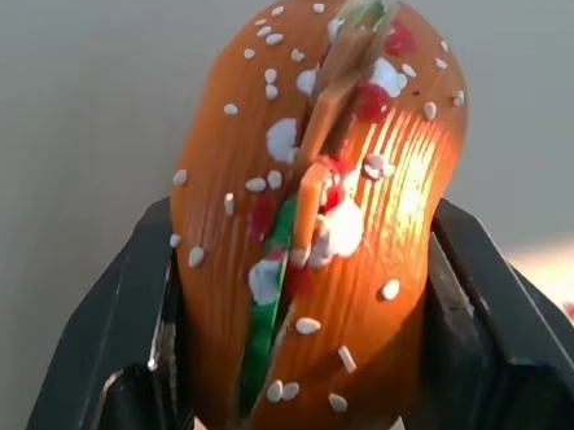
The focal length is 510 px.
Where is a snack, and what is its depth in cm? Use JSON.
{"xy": [324, 143], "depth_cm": 6.3}
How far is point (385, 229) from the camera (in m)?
0.06
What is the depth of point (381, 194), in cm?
6.2
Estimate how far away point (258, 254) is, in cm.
6.1
